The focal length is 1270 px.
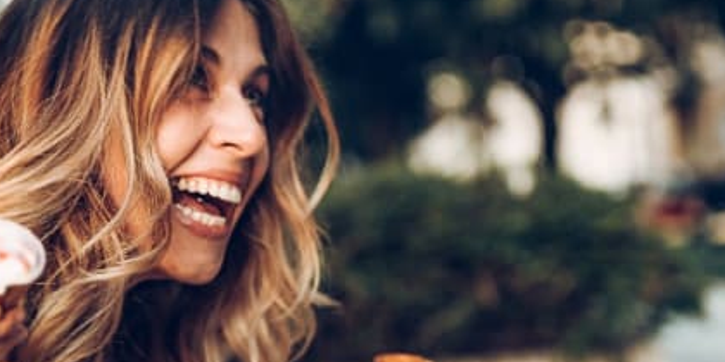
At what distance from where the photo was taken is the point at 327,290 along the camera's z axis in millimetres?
4053

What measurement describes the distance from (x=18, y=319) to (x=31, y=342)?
388 millimetres

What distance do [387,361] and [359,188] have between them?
9.27 ft

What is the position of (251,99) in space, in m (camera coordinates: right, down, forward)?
(-0.16, -0.11, 1.76)

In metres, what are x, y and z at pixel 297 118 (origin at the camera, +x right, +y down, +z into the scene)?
(-0.10, -0.09, 1.90)

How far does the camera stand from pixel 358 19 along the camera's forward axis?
55.3ft

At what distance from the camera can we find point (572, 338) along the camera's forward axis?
14.6 ft

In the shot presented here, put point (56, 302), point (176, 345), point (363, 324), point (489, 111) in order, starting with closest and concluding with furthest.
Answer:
point (56, 302) → point (176, 345) → point (363, 324) → point (489, 111)

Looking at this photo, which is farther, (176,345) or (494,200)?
(494,200)

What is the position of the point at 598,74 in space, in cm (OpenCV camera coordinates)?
(350, -158, 1908)

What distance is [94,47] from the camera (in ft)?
4.98

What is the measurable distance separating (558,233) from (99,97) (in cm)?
317

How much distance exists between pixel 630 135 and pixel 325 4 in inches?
1072

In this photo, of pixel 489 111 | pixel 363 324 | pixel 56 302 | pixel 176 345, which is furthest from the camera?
pixel 489 111

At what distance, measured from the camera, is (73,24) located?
1546mm

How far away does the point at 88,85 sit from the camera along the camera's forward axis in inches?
59.0

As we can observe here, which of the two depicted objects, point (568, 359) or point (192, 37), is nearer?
point (192, 37)

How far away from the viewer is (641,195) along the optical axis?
4860 millimetres

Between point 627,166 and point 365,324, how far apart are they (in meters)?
39.3

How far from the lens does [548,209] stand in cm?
456

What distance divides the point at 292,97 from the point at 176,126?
0.34 m

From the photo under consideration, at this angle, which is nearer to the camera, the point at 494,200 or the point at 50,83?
the point at 50,83

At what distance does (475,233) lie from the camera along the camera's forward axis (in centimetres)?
447
